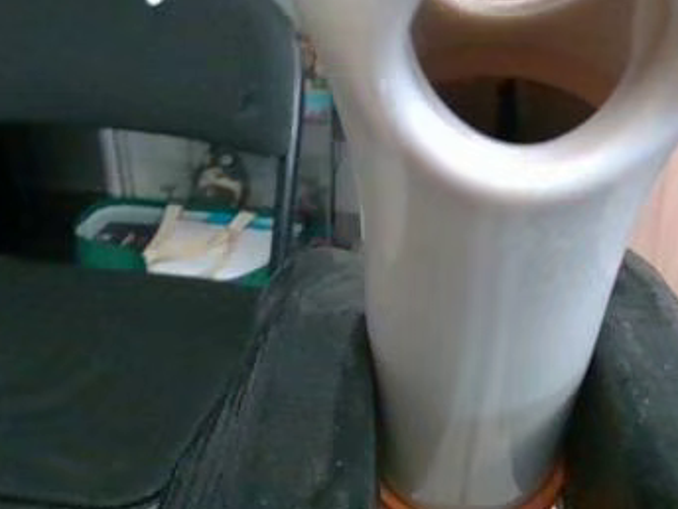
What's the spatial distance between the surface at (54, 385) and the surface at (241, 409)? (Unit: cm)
79.2
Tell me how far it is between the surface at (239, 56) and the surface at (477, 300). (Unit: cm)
80.2
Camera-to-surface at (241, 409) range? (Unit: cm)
6.8
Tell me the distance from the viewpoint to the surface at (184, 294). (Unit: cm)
92.2
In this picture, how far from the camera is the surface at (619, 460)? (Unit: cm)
6.1
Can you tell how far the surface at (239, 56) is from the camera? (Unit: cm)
82.8
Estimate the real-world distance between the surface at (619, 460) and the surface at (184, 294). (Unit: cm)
88.3
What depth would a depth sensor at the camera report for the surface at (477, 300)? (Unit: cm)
6.1
